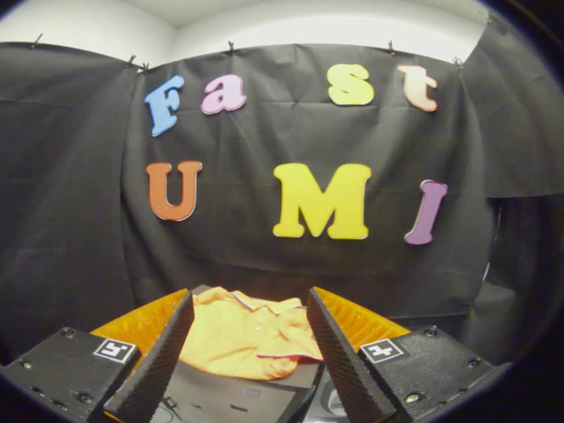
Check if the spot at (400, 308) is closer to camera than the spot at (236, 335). No.
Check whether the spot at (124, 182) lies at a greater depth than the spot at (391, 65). Yes.
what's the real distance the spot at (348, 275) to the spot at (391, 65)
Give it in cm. Around 105.8 cm.
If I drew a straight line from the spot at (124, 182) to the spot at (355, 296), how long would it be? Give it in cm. That's roughly 125.7 cm.
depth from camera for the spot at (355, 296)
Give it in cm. I'd say 87.4 cm.
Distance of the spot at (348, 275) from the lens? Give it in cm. The depth is 86.7 cm.
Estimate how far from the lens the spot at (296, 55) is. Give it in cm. 79.2 cm.
